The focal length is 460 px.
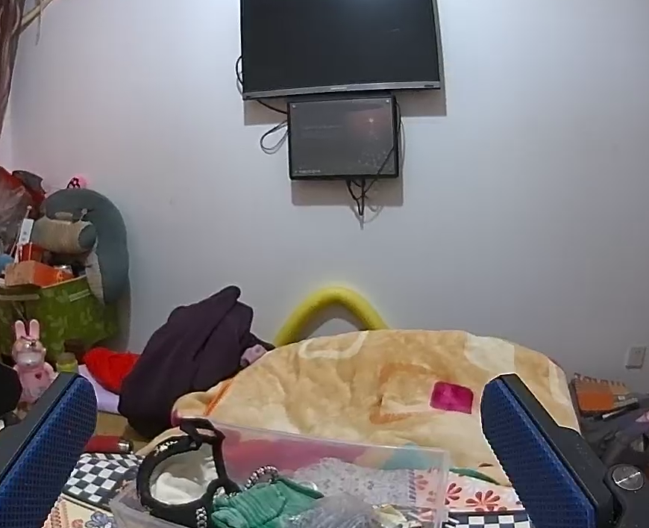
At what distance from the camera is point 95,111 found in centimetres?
183.6

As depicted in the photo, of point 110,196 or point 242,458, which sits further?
point 110,196

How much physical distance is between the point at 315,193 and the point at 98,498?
4.691ft

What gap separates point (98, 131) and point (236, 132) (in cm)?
68.1

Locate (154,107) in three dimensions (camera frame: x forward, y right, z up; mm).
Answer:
(1784, -711, 661)

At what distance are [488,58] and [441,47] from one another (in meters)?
0.178

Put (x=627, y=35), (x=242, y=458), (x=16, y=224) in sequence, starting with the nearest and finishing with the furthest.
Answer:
(x=242, y=458), (x=627, y=35), (x=16, y=224)

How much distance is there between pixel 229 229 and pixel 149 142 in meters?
0.522

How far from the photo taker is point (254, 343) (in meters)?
1.206

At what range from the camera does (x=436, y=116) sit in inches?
62.72

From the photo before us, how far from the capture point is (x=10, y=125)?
6.358ft

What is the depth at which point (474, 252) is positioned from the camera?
5.428ft

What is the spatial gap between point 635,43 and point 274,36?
1455mm

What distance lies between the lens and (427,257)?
169.1cm

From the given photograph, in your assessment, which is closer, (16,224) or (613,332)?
(613,332)

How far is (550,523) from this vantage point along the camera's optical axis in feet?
0.259

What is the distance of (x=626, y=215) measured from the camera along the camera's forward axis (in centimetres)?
151.0

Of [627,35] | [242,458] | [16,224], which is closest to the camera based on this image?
[242,458]

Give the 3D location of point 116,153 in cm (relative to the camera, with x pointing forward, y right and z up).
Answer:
(184.8, -90.9, 48.7)

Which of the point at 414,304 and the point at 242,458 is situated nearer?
the point at 242,458

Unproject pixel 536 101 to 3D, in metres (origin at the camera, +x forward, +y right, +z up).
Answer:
(1.510, 0.797, 0.588)

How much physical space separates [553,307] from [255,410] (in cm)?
128.2

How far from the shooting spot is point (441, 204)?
164.9 cm
